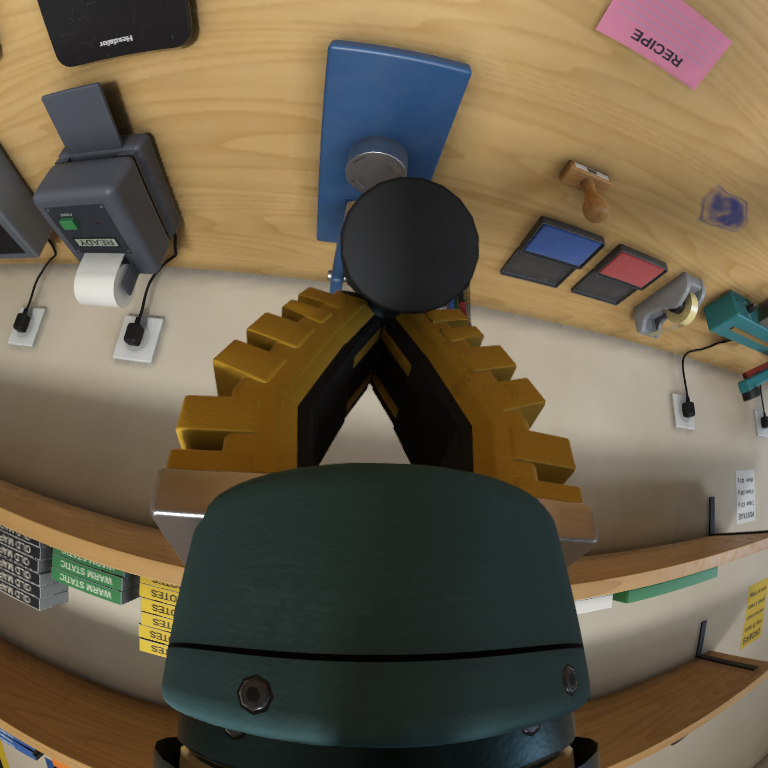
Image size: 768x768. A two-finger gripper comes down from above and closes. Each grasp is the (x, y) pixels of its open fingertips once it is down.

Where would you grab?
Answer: [[565, 209], [619, 188]]

